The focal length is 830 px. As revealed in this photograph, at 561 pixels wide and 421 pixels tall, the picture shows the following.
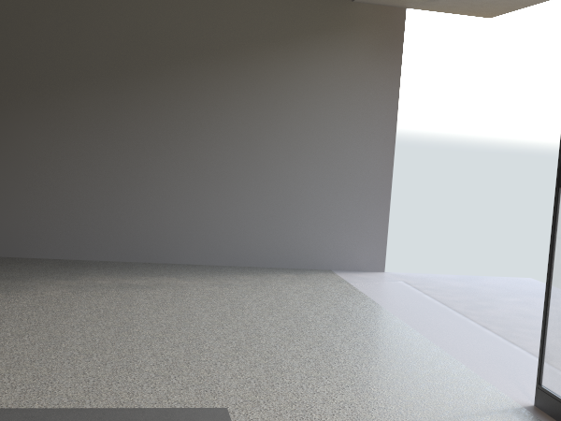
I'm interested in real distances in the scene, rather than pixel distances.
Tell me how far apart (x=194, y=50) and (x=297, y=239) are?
1807mm

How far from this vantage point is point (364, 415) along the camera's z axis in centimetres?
340

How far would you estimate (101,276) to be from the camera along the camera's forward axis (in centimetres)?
618

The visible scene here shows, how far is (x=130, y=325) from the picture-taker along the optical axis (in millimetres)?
4723

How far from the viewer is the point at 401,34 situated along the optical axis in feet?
23.4

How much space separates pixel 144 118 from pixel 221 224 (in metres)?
1.07

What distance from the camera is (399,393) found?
12.3 ft

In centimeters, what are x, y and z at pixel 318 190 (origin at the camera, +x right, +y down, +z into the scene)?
(33, -17, 714)

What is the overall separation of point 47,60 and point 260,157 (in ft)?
6.10

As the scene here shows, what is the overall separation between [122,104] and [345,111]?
73.5 inches

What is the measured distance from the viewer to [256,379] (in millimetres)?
3827

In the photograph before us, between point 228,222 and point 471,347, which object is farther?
point 228,222

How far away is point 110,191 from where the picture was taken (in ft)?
22.4

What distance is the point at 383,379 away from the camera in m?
3.95

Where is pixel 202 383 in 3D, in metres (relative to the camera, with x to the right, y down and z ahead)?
(-0.34, 0.77, 3.72)

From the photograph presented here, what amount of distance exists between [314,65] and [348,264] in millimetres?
1740

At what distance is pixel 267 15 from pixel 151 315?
3.04 metres

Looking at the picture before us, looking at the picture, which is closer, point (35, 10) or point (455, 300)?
point (455, 300)

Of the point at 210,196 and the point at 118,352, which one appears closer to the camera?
the point at 118,352

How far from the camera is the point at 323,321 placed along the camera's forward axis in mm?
5146

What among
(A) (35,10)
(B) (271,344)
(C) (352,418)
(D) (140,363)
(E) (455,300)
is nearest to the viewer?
(C) (352,418)

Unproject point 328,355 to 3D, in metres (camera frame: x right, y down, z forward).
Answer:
(0.25, 0.76, 4.34)

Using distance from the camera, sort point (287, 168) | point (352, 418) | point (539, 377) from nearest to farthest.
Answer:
1. point (352, 418)
2. point (539, 377)
3. point (287, 168)
